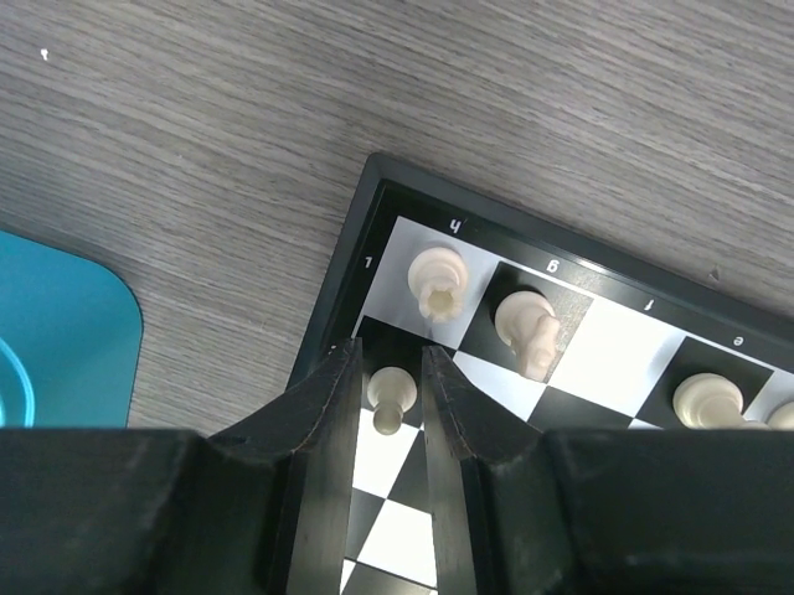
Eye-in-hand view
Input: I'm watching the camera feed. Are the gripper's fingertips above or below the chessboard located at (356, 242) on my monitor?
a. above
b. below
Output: b
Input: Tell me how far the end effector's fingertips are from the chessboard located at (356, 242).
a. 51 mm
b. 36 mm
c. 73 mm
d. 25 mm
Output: b
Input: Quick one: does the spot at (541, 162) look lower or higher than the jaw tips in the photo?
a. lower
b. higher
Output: b
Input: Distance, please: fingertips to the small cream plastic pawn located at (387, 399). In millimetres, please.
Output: 13 mm.
